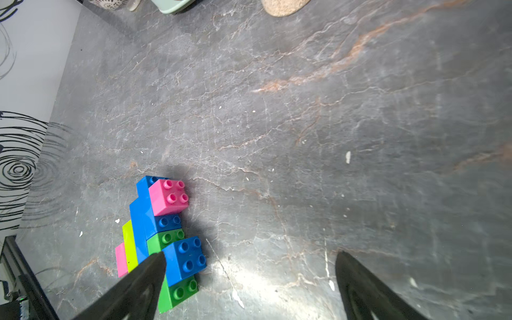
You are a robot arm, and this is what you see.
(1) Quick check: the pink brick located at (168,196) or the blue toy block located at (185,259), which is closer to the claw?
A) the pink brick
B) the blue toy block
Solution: B
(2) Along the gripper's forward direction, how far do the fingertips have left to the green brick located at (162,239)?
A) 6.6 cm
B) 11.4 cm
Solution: A
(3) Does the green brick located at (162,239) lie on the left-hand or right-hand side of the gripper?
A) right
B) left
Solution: B
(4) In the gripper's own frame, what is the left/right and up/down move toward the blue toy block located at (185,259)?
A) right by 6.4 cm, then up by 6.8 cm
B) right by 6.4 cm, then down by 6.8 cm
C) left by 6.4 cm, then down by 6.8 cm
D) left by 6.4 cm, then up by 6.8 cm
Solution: C
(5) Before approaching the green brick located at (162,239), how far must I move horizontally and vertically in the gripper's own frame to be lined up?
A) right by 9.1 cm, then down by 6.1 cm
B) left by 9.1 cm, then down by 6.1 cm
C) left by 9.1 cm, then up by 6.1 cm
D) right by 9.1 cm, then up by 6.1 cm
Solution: B
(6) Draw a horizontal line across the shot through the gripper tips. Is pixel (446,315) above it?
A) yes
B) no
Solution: B
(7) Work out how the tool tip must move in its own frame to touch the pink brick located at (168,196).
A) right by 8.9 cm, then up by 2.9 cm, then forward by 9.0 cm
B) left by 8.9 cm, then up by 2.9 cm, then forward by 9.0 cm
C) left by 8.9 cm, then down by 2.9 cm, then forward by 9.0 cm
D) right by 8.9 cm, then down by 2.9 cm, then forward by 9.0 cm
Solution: C
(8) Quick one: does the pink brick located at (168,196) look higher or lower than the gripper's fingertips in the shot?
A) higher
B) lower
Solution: A
